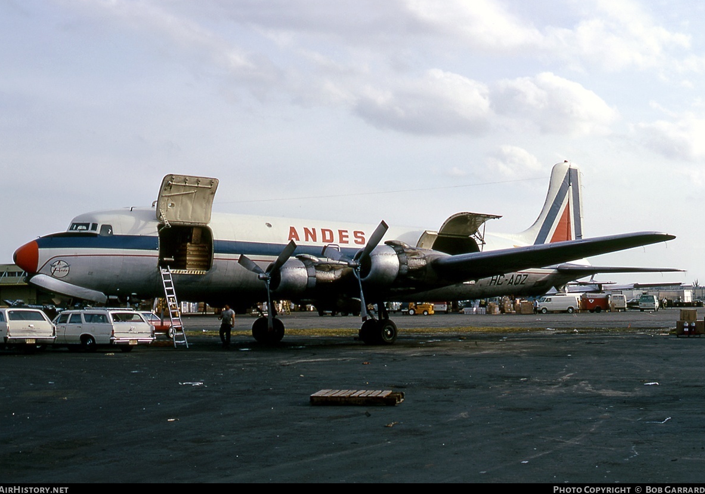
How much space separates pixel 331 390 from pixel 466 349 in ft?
39.2

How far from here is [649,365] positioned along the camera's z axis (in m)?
17.6

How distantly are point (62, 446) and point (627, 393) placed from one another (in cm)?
926

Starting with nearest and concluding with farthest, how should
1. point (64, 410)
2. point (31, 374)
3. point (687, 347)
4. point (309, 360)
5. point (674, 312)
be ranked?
point (64, 410) → point (31, 374) → point (309, 360) → point (687, 347) → point (674, 312)

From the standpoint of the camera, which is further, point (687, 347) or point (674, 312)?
point (674, 312)

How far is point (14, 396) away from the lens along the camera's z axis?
41.3 ft

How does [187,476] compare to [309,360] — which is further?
[309,360]

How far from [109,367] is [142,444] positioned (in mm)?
10776

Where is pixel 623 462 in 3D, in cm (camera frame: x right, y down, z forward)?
(274, 217, 712)

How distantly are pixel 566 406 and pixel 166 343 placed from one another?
2091 cm

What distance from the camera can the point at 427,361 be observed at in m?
19.2

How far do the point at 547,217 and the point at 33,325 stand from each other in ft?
81.6

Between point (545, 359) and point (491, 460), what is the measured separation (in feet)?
42.0

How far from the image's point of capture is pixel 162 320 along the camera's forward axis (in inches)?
1331

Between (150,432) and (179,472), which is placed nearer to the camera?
(179,472)

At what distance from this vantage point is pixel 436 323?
164 feet

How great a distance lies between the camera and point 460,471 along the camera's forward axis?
6.85 m

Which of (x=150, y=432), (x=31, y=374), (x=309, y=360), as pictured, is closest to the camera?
(x=150, y=432)

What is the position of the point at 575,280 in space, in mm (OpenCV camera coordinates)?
(11045, 1653, 34877)

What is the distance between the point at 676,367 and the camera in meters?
17.1

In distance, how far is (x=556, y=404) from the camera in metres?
11.2

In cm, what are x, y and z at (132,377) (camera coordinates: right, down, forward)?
(-496, 292, 1586)

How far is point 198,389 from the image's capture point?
1346 centimetres
